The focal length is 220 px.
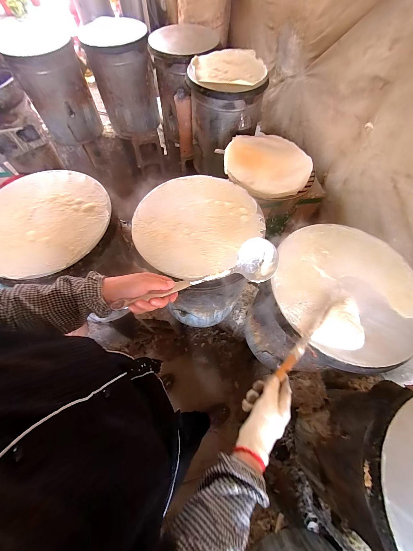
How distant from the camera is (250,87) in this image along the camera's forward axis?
40.74 inches

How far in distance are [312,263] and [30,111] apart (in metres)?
2.226

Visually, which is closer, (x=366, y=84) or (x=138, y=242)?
(x=138, y=242)

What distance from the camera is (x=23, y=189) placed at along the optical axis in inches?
28.46

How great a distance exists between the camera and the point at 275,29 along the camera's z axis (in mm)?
1154

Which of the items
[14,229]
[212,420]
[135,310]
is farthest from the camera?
[212,420]

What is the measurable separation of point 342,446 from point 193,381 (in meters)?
0.904

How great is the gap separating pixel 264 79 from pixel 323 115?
0.333 meters

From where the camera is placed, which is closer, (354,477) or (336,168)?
(354,477)

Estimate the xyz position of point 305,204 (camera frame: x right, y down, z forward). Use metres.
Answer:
(0.459, -0.328, 1.032)

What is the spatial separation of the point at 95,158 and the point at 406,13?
7.106ft

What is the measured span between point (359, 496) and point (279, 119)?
167.8 centimetres

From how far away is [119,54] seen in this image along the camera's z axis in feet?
4.257

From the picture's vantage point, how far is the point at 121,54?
129.8 centimetres

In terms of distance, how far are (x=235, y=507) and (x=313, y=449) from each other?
21.38 inches

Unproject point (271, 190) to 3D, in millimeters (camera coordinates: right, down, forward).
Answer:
(273, -359, 936)

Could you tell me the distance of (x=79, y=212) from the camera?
2.200ft

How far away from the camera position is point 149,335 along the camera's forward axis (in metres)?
1.383

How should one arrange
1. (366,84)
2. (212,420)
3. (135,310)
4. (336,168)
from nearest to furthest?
(135,310), (366,84), (336,168), (212,420)

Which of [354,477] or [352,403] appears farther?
[352,403]

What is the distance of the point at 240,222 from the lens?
66.0 centimetres

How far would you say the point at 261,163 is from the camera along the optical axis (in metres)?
0.999

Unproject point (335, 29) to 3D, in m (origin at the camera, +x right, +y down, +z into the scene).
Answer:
(0.499, -0.950, 0.856)
